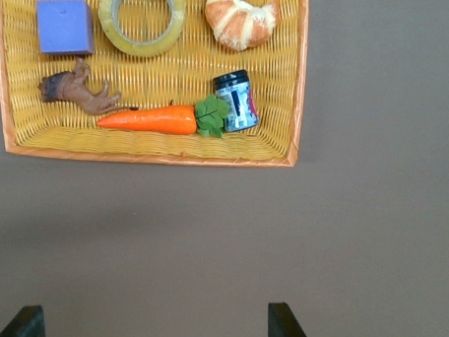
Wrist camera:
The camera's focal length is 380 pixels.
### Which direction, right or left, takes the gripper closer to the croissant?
right

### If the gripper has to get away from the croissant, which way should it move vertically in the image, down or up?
down

